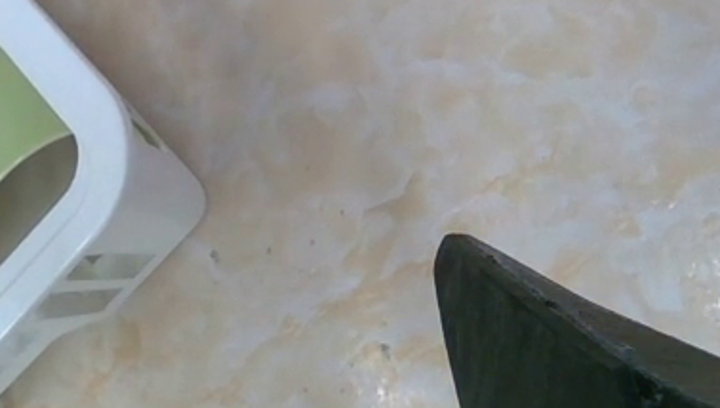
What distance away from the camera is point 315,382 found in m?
0.354

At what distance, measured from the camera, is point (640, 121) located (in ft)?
1.106

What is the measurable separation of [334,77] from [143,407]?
0.171 metres

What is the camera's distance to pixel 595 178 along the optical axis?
339mm

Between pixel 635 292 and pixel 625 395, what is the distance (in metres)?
0.252

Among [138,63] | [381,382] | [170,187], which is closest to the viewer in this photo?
[170,187]

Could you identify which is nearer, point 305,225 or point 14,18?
point 14,18

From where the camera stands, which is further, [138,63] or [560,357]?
[138,63]

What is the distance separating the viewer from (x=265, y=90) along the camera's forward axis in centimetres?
37.0

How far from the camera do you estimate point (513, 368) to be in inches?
4.73

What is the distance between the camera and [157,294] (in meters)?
0.372

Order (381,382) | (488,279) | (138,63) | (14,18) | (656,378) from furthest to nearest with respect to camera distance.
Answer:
(138,63)
(381,382)
(14,18)
(488,279)
(656,378)

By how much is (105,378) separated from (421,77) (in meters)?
0.197

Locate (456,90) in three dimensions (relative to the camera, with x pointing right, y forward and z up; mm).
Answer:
(38, 352, 48)

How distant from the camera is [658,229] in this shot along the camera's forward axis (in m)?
0.333

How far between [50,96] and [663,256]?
0.231 meters

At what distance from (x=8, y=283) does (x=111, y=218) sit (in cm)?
3.7

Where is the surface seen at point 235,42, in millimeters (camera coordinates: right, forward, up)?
(-58, 375, 75)

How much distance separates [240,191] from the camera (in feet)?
1.208

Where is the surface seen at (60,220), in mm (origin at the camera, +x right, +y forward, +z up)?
(-84, 223, -5)

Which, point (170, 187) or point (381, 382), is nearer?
point (170, 187)

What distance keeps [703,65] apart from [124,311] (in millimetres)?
261

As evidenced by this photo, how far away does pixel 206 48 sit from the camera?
37.8 centimetres
